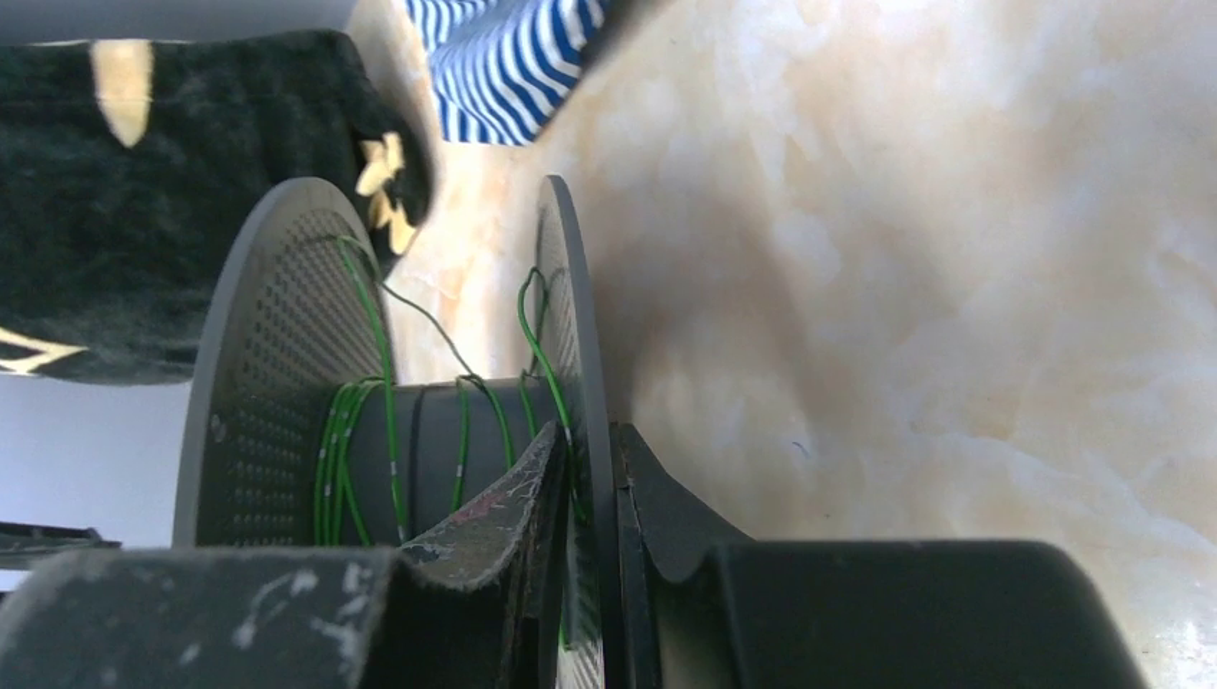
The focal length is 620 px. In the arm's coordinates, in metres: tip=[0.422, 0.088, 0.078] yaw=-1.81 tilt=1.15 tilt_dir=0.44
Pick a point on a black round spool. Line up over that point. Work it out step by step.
Black round spool: at (289, 340)
Spot straight below the gripper: (592, 434)
Gap right in the image: about -0.030 m
Gap up in the image: about 0.022 m
Image right, in the arm's axes = (cos(yaw), sin(yaw)) = (cos(-1.81), sin(-1.81)) = (-0.237, -0.972)
Image up, in the arm's axes = (-sin(yaw), cos(yaw)) = (0.972, -0.237)
Move = gap right * image right + gap up * image up = -0.030 * (-0.237, -0.972) + 0.022 * (0.972, -0.237) = (0.028, 0.024) m
New position = tip + move = (0.422, 0.088) + (0.028, 0.024) = (0.450, 0.112) m
Distance to move = sqrt(0.028^2 + 0.024^2) = 0.037 m
Lined up before moving (within 0.02 m)? 0.037 >= 0.02, so no
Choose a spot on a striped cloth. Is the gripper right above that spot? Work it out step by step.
Striped cloth: at (504, 43)
Spot straight below the gripper: (592, 434)
Gap right in the image: about -0.082 m
Gap up in the image: about 0.121 m
Image right, in the arm's axes = (cos(yaw), sin(yaw)) = (cos(-1.81), sin(-1.81)) = (-0.237, -0.972)
Image up, in the arm's axes = (-sin(yaw), cos(yaw)) = (0.972, -0.237)
Move = gap right * image right + gap up * image up = -0.082 * (-0.237, -0.972) + 0.121 * (0.972, -0.237) = (0.137, 0.051) m
New position = tip + move = (0.422, 0.088) + (0.137, 0.051) = (0.559, 0.139) m
Distance to move = sqrt(0.137^2 + 0.051^2) = 0.146 m
Lined up (within 0.02 m)? 0.146 >= 0.02, so no
